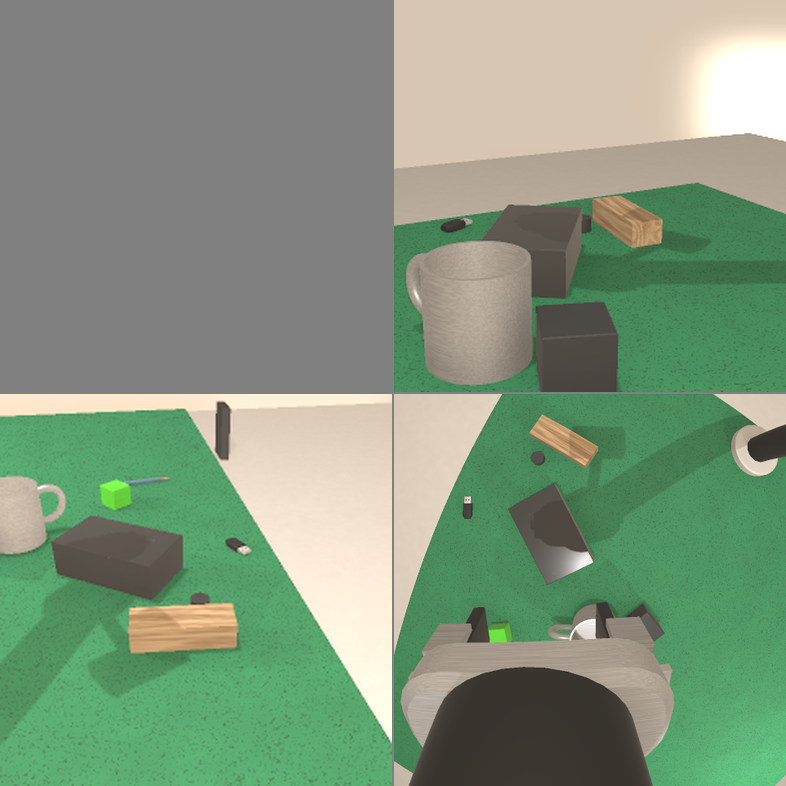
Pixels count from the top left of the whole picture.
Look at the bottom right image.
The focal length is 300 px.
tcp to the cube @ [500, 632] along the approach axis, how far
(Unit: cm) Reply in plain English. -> The approach-axis offset between the TCP and the cube @ [500, 632] is 27.4 cm.
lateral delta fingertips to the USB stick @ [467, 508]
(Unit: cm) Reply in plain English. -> I need to move sideways to line up with the USB stick @ [467, 508], and the move is 13.5 cm to the left.
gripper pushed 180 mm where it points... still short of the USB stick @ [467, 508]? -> Yes.
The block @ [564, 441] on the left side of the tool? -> No.
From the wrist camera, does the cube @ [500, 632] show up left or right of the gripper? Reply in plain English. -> To grasp the cube @ [500, 632], the jaws have to slide left.
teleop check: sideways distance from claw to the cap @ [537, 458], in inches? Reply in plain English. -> For the fingers to line up with the cap @ [537, 458], the hand should shift 0.6 in to the left.
